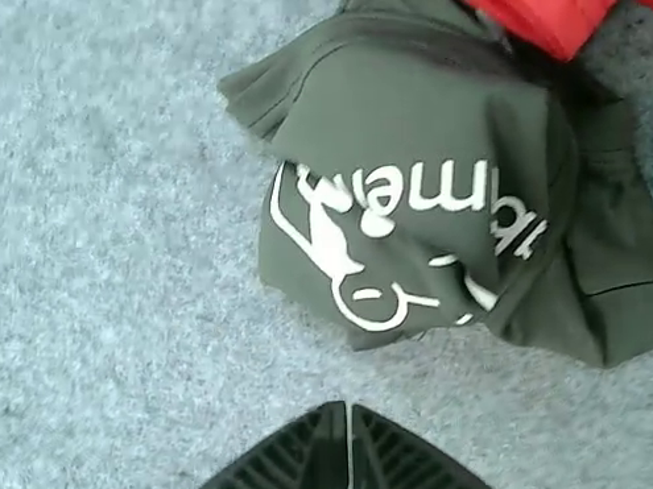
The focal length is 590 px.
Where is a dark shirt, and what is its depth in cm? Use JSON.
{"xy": [459, 224], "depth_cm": 15.8}
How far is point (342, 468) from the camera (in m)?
0.123
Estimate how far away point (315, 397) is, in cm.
27.7
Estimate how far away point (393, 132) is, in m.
0.168
